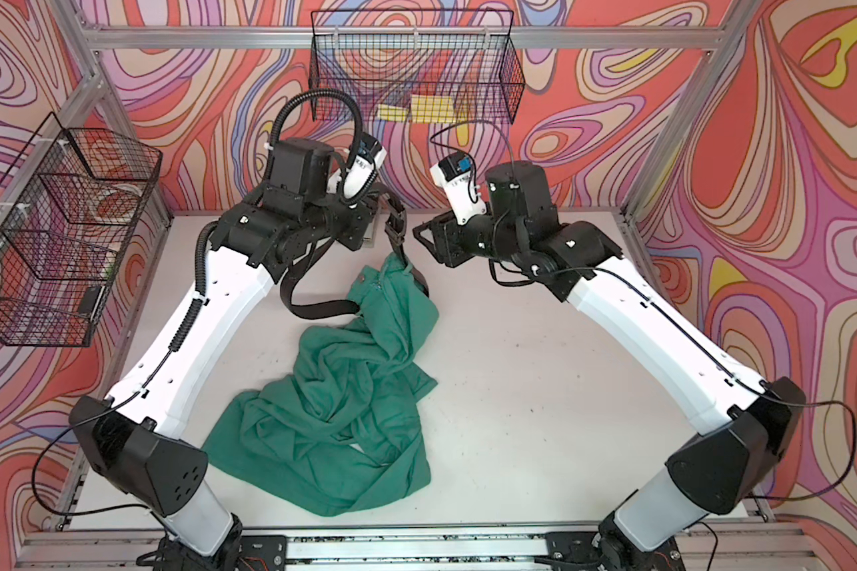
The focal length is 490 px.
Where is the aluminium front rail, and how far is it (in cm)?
(736, 557), 76.6 cm
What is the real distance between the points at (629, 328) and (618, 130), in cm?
76.6
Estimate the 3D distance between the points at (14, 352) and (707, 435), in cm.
92.6
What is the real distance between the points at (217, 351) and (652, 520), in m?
0.55
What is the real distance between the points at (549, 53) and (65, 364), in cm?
109.2
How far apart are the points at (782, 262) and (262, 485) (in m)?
0.94
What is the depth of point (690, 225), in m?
1.05
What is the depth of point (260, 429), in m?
0.83
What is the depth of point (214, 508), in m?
0.61
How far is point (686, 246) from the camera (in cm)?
106.3
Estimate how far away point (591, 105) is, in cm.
106.1
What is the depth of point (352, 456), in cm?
84.2
